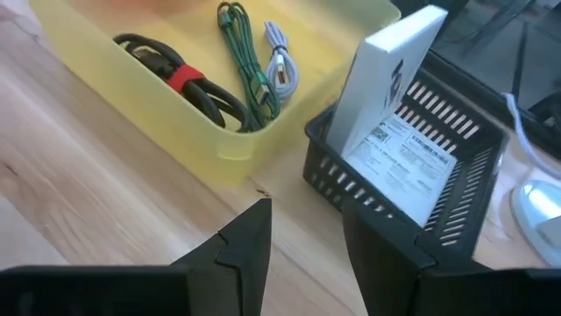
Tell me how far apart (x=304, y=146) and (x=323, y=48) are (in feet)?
0.51

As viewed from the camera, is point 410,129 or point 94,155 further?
point 410,129

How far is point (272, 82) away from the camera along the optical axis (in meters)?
0.25

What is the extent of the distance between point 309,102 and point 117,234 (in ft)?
0.44

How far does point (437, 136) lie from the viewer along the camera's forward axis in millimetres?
262

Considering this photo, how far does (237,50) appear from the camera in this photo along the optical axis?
0.26 metres

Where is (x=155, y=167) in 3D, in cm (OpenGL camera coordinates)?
(-8.2, -0.5, -18.3)

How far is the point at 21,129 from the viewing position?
0.560 ft

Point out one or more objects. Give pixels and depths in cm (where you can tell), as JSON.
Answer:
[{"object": "black-and-red cable", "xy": [180, 83]}, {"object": "green cable", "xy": [246, 61]}, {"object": "white box", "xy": [372, 83], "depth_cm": 15.4}, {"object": "black basket", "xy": [412, 190], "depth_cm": 21.3}]

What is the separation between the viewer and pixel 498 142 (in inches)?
8.90

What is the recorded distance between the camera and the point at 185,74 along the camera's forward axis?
0.20 metres

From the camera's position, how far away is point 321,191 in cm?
20.0

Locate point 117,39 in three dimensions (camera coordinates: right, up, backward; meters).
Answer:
(-0.119, 0.086, -0.202)

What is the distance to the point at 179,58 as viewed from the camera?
207 mm

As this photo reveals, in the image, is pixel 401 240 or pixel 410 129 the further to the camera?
pixel 410 129

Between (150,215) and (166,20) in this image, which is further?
(166,20)

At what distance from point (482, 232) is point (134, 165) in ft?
0.90

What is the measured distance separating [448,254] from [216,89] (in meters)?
0.17
